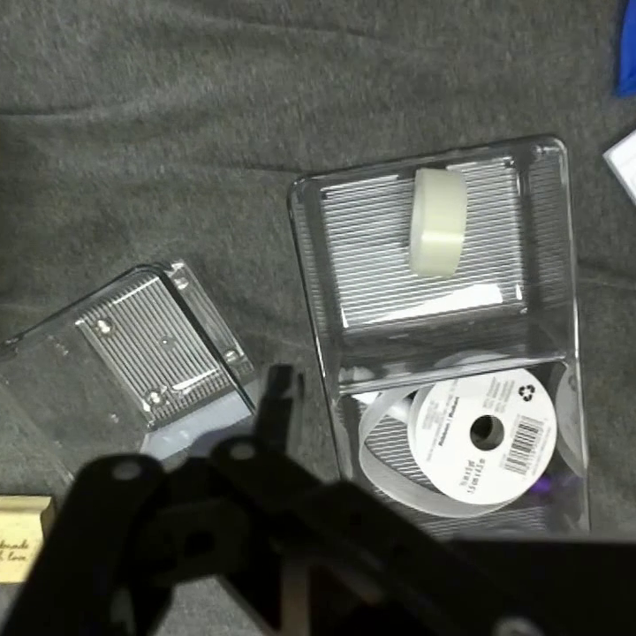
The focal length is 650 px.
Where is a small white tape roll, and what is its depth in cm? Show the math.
Location: (442, 188)
Edge pixels: (434, 276), (443, 169)
Apparent size = sqrt((443 - 434)^2 + (276 - 169)^2) = 107 px
True size ≈ 5.3 cm
Distance from the camera = focal length * true size / apparent size = 650 * 5.3 / 107 = 32.2 cm
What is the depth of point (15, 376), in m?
0.39
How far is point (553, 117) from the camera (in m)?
0.34
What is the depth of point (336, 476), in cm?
41.1
